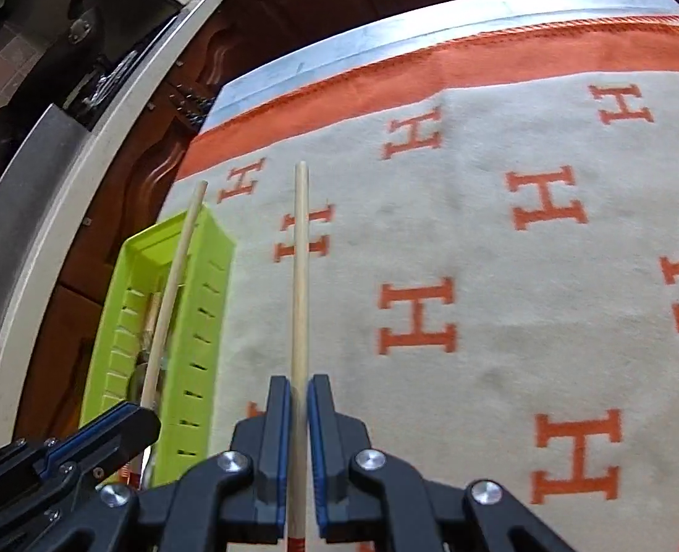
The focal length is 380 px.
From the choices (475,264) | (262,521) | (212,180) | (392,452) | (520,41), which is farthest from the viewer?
(212,180)

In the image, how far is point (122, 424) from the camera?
0.133 m

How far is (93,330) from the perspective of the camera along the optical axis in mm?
424

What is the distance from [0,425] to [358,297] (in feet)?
1.354

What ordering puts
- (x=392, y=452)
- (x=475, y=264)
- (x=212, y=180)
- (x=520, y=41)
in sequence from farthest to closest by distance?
(x=212, y=180), (x=520, y=41), (x=475, y=264), (x=392, y=452)

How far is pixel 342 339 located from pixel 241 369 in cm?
7.8

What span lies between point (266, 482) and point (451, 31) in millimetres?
423

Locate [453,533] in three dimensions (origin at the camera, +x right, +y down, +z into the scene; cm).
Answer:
(2.6, 5.4, 6.4)

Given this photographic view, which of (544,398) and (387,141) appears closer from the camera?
(544,398)

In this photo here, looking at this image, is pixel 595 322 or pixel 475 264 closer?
pixel 595 322

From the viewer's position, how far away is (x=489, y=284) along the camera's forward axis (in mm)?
201

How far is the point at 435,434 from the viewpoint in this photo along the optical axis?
0.578 ft

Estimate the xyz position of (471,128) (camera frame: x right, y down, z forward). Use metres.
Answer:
(0.100, -0.109, 0.255)

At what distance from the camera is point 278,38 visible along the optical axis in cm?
86.5

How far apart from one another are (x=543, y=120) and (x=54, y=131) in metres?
0.598

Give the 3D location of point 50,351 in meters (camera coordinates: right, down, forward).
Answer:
(-0.355, 0.093, 0.361)

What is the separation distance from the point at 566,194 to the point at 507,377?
11.8 centimetres

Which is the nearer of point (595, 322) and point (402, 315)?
point (595, 322)

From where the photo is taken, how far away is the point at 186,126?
611 mm

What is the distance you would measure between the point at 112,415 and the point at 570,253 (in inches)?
9.69

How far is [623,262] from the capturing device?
6.55 inches

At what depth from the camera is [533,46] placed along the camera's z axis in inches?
10.40

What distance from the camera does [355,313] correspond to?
0.762ft
